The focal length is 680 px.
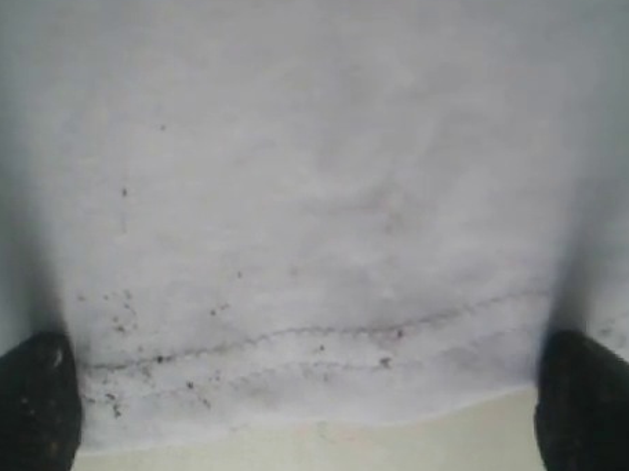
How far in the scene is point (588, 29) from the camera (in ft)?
0.307

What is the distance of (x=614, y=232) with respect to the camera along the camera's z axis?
108 millimetres

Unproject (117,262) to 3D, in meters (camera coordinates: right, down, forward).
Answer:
(-0.031, 0.004, 0.108)

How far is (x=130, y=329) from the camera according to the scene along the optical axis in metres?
0.114

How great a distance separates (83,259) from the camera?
107 mm

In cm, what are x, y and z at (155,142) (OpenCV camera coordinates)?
(-2.4, -1.4, 10.0)

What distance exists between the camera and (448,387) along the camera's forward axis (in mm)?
112

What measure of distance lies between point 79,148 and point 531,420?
87mm

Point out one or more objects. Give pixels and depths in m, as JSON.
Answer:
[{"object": "stitched hem", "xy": [306, 331], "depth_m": 0.117}]

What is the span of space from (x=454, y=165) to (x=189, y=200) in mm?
41

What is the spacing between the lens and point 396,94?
98mm

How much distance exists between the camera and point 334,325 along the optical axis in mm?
117

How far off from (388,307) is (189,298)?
3.3 centimetres

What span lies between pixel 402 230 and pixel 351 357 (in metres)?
0.024

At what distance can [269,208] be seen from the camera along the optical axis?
106 mm
